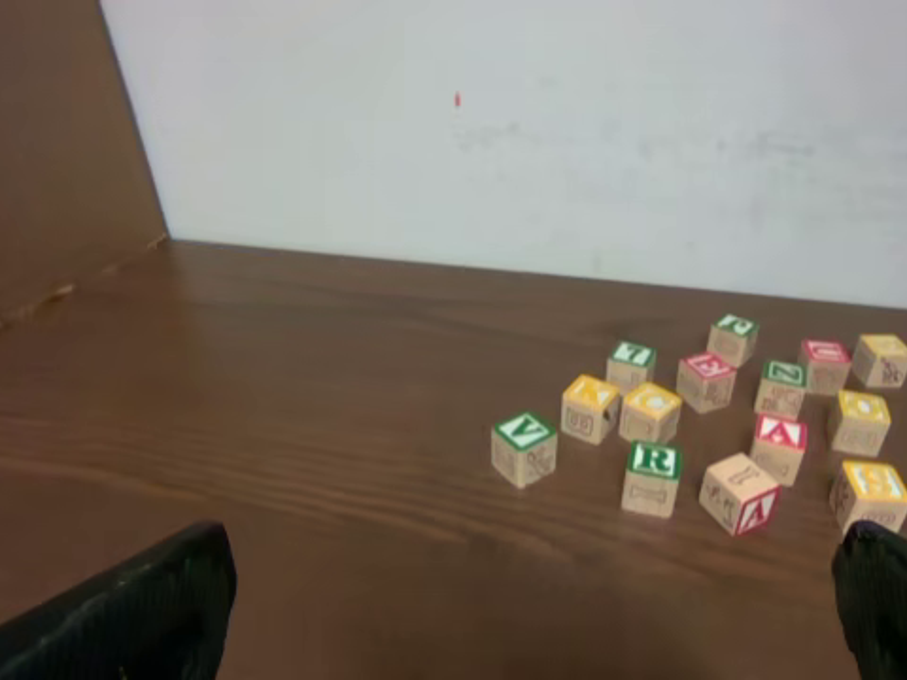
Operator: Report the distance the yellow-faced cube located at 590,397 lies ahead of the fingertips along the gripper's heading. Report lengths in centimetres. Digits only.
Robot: 27.9
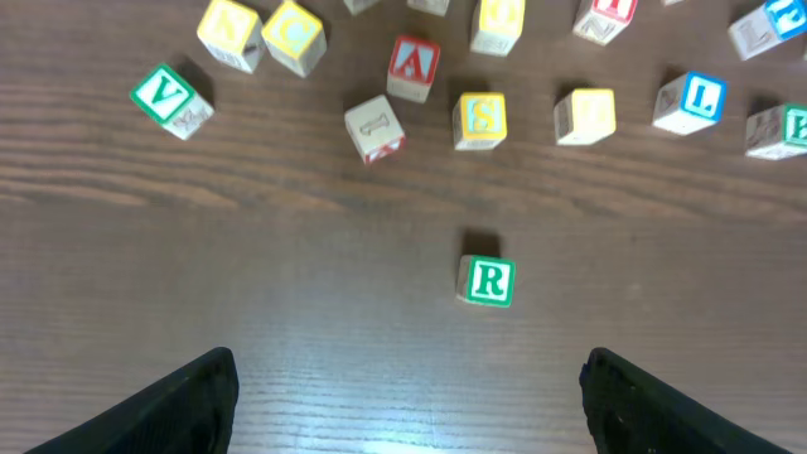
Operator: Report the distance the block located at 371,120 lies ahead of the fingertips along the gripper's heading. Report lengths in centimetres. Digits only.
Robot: 19.5
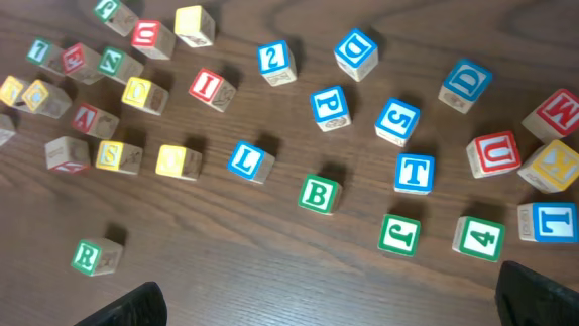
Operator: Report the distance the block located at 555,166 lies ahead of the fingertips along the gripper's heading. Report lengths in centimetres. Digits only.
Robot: 16.5
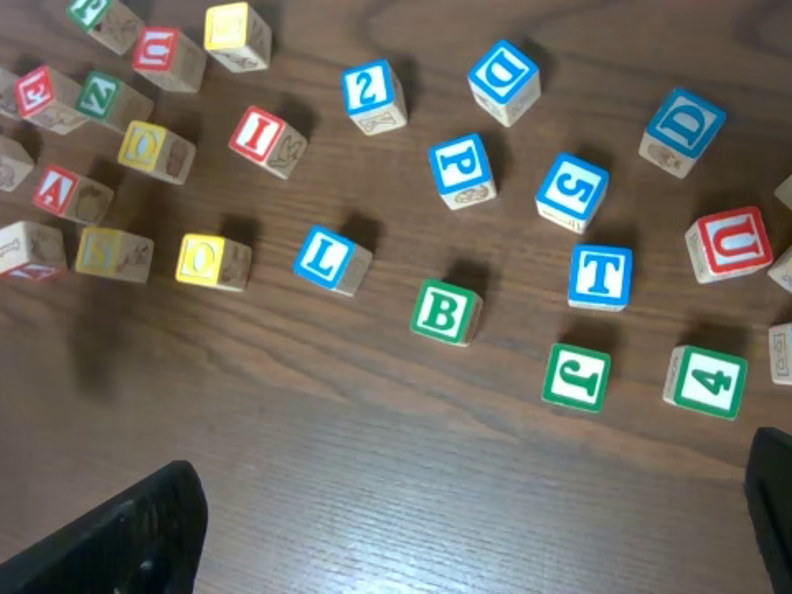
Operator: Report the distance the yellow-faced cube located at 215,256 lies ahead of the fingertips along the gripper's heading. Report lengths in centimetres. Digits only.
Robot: 23.0
